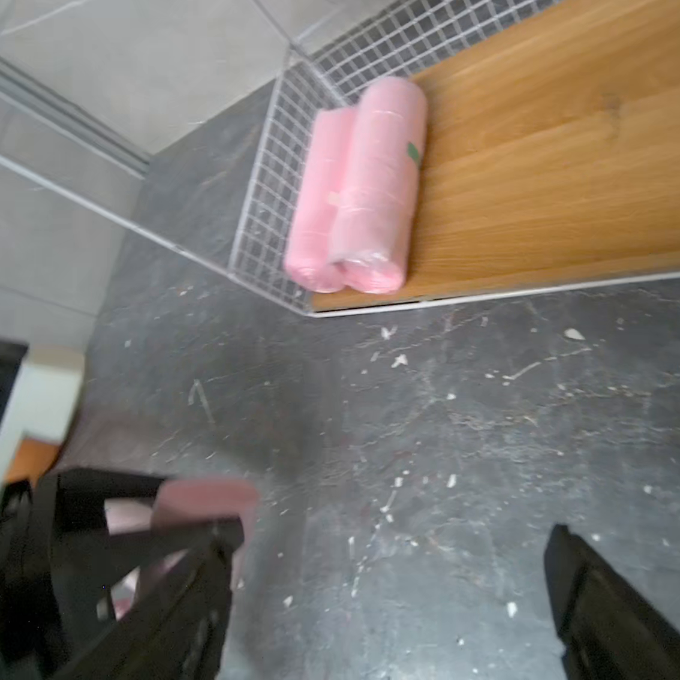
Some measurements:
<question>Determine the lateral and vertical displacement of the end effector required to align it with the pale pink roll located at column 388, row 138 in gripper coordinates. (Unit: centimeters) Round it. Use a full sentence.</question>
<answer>The gripper should go 1 cm to the left and 7 cm up.</answer>
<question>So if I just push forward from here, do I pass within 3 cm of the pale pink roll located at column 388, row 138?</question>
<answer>no</answer>
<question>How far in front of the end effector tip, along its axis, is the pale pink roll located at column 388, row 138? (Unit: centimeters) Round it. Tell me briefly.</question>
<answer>About 22 cm along the axis.</answer>
